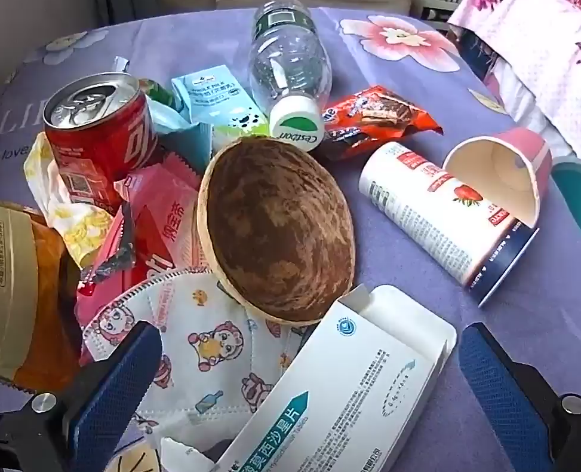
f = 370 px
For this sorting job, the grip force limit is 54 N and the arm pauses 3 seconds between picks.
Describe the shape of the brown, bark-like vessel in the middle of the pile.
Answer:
A hollow, rounded bowl
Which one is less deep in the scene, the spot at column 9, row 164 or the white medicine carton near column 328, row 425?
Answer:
the white medicine carton near column 328, row 425
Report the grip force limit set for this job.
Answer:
The grip force limit is 54 N.
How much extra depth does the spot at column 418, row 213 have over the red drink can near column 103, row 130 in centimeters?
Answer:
about 5.1 centimetres
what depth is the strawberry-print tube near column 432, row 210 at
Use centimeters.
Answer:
about 19.4 centimetres
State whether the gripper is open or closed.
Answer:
The gripper is open, with its two jaws spread well apart.
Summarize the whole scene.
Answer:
A cluttered pile of packaging and containers sits on a purple-blue surface decorated with flowers. It includes a red can, a clear bottle, crumpled wrappers, a brown bowl-like shell, a white carton, a tube with a strawberry picture and a pink cup on its side. Dark gripper jaws reach in from the lower left and right.
